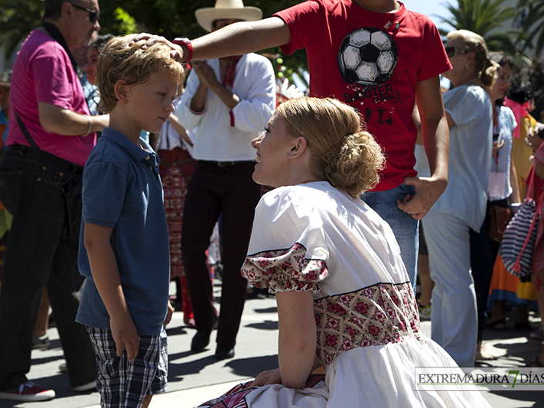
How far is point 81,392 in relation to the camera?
11.3ft

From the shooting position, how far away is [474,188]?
4.05 m

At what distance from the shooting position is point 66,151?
10.9ft

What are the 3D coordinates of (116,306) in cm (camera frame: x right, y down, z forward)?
(-51, 34, 203)

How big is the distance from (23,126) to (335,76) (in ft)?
5.76

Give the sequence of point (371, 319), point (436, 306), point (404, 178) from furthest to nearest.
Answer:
point (436, 306) > point (404, 178) > point (371, 319)

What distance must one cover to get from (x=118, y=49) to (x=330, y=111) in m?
0.83

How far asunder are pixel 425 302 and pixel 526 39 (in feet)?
93.2

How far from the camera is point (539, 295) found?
13.6ft

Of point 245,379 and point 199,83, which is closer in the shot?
point 245,379

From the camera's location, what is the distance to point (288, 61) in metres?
16.9

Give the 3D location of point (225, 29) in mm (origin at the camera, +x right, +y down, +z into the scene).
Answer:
(-174, -650, 2311)

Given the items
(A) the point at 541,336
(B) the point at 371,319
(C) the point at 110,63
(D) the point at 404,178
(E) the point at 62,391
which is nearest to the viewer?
(B) the point at 371,319

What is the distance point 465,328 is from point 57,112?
2.71 m

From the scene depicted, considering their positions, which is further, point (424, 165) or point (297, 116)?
point (424, 165)

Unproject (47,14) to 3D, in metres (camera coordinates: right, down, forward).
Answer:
(-1.27, -1.07, 3.49)

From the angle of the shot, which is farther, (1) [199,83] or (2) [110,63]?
(1) [199,83]

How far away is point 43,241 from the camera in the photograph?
3300mm

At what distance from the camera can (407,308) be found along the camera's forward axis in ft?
5.82

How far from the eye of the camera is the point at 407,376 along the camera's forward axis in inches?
63.8

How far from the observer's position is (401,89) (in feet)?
8.69

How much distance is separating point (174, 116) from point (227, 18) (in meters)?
1.00

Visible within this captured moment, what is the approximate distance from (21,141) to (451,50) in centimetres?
285
